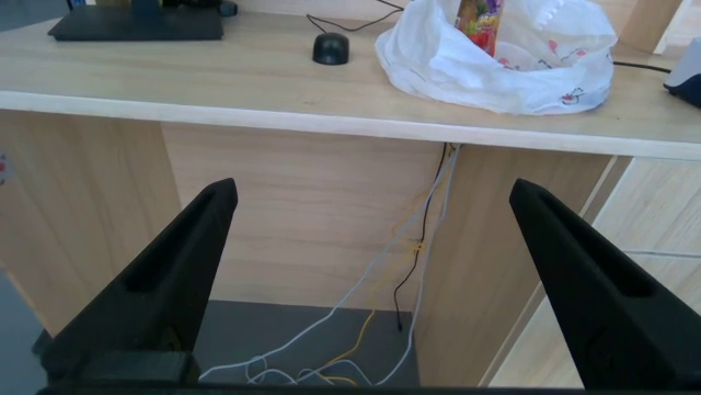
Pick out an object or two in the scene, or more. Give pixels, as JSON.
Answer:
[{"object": "bag", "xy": [498, 55]}]

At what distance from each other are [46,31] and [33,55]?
0.121 meters

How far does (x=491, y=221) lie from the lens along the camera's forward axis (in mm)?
676

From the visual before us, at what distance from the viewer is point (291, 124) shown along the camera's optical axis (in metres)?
0.370

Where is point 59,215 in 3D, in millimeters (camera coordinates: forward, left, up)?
(609, 496, -20)

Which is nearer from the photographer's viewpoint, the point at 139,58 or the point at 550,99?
the point at 550,99

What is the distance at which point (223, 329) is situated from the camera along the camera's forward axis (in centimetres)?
117.4

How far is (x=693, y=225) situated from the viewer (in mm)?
436

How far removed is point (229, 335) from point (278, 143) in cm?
67.8

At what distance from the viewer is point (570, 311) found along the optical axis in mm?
96

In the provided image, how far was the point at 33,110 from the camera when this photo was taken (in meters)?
0.379

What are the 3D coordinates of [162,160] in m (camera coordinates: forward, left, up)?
(0.879, 0.459, 0.107)

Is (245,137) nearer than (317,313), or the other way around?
(245,137)

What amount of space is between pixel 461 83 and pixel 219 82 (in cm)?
27.1

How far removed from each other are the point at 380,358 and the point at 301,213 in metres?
0.533

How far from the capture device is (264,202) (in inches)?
39.07

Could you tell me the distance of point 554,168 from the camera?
0.489 meters

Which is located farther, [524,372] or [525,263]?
[524,372]
